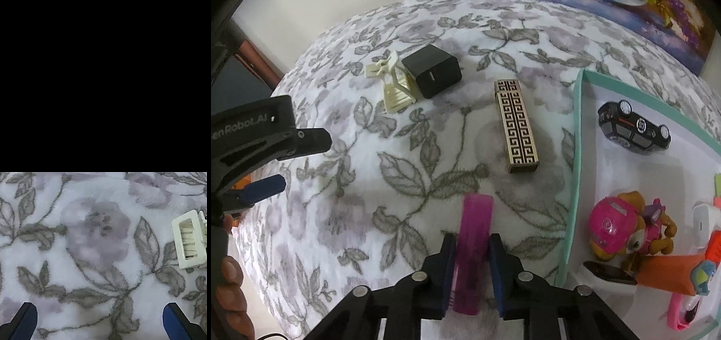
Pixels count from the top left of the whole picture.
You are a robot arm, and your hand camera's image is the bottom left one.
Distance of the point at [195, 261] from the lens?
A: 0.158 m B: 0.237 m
A
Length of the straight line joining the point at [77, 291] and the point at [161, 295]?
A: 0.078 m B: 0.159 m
A
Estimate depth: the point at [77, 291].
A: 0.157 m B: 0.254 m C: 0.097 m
A
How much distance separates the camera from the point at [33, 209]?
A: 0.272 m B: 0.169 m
B
